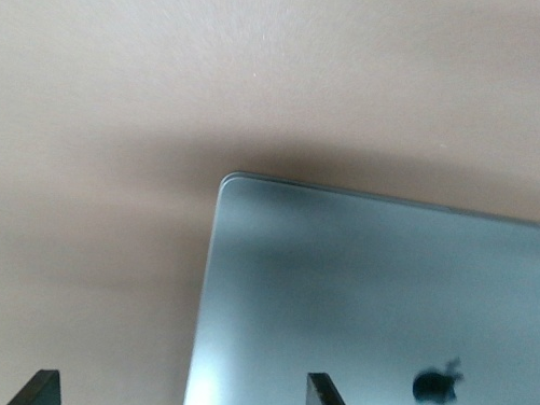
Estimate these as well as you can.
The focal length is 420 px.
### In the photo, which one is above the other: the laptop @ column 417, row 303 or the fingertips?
The laptop @ column 417, row 303 appears above the fingertips in the photo.

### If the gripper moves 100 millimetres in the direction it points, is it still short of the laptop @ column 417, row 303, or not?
No.

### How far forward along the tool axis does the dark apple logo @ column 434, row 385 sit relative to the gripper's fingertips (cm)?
The along-axis distance from the fingertips to the dark apple logo @ column 434, row 385 works out to 9 centimetres.

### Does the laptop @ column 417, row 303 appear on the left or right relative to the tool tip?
Compared with the jaws, the laptop @ column 417, row 303 is off to the right.

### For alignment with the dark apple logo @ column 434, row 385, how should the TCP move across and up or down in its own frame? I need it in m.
In gripper coordinates, pointing the fingers straight at the dark apple logo @ column 434, row 385 calls for a shift of 0.15 metres right and 0.05 metres down.

